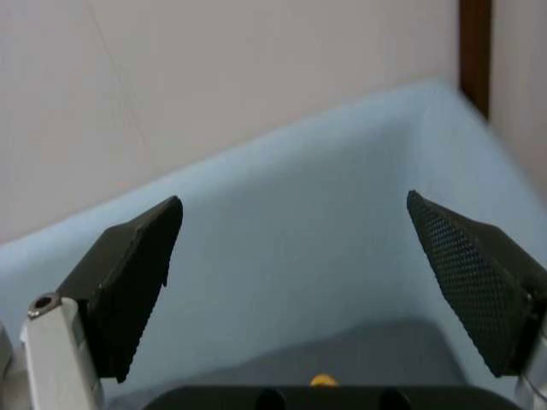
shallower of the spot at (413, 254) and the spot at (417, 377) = the spot at (417, 377)
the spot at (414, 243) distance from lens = 58.7 cm
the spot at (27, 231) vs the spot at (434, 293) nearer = the spot at (434, 293)
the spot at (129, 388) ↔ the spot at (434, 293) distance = 80.0 cm
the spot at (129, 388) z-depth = 76.4 cm
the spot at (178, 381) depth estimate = 74.0 cm
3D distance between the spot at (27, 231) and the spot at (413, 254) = 95.2 cm
